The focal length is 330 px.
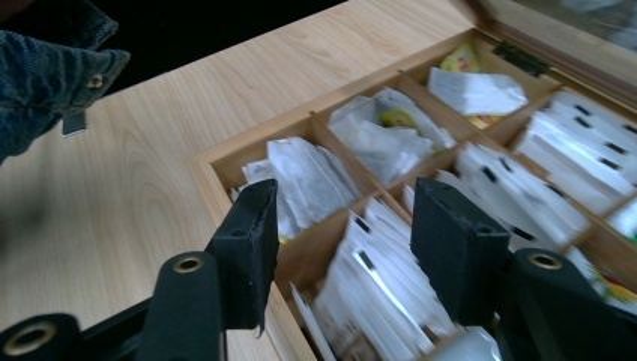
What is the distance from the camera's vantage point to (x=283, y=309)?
13.3 cm

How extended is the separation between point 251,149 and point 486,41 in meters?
0.183

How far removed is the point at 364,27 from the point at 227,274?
15.13 inches

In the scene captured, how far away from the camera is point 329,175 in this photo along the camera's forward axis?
185 mm

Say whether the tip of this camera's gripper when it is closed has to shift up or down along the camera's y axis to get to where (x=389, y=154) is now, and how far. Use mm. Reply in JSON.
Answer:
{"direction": "up", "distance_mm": 21}

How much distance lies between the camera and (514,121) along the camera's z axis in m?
0.195

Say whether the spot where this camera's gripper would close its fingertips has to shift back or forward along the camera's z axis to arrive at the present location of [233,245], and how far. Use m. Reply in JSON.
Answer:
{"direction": "back", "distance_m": 0.043}

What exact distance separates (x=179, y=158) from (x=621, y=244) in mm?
297

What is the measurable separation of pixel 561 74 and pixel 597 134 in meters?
0.043

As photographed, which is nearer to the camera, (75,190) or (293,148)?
(293,148)

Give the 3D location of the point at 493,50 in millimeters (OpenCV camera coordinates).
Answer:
(124, -92, 229)

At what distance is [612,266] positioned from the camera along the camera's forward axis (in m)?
0.146

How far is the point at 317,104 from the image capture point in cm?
20.5

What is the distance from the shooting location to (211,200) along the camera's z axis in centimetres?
17.1

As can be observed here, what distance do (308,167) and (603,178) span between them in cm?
15.5

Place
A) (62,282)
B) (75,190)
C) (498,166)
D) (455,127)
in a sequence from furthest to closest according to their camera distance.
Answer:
(75,190)
(62,282)
(455,127)
(498,166)

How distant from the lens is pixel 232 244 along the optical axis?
0.226ft

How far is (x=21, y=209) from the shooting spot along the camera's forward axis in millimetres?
267

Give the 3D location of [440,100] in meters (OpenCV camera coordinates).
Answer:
(0.075, -0.049, 0.199)

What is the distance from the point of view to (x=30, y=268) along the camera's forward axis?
0.773 ft

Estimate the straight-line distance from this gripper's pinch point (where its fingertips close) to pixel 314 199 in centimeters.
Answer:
6.0

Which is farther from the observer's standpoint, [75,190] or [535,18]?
[75,190]

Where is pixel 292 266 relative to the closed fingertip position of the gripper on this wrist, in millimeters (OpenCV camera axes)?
(-21, 35, 43)

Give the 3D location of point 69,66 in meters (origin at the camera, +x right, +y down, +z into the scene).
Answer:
(-0.125, -0.057, 0.163)

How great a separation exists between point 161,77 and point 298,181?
269 millimetres

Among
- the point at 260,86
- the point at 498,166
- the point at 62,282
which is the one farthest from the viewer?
the point at 260,86

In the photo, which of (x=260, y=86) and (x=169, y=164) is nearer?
(x=169, y=164)
